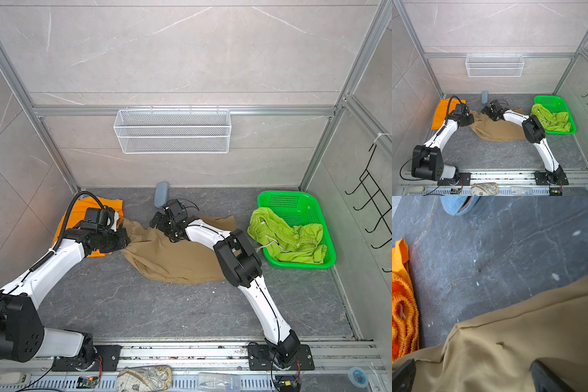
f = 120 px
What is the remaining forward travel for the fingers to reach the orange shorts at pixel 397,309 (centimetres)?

13.7

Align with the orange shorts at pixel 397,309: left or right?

left

